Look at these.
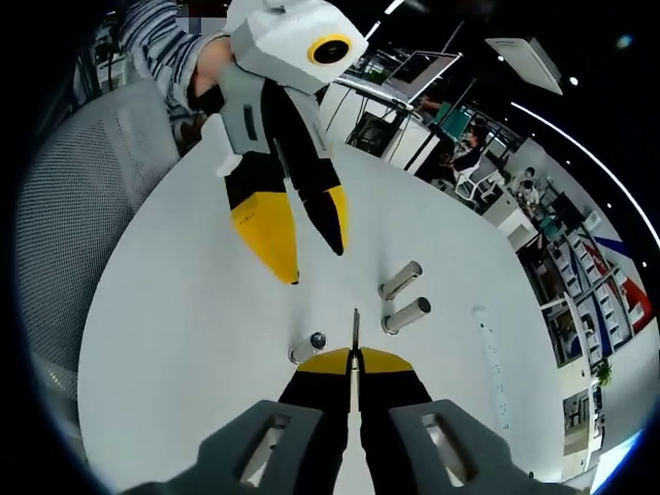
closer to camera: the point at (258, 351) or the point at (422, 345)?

Closer: the point at (258, 351)

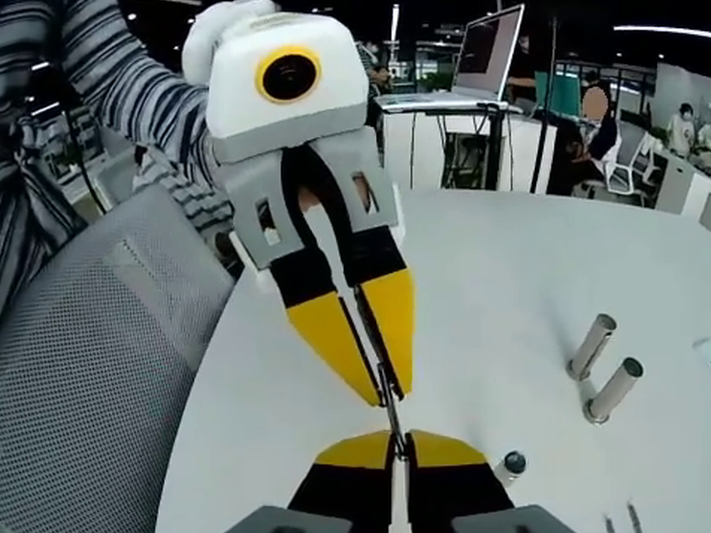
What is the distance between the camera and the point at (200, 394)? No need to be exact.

Somewhere near 238 mm.

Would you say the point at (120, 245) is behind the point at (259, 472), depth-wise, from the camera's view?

Yes.

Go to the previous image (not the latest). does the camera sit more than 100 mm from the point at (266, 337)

Yes.

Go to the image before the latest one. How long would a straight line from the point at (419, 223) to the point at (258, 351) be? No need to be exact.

roughly 398 mm

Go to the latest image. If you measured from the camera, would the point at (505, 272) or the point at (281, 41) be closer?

The point at (281, 41), I think.

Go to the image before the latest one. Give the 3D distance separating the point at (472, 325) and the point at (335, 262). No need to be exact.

Around 277 mm.

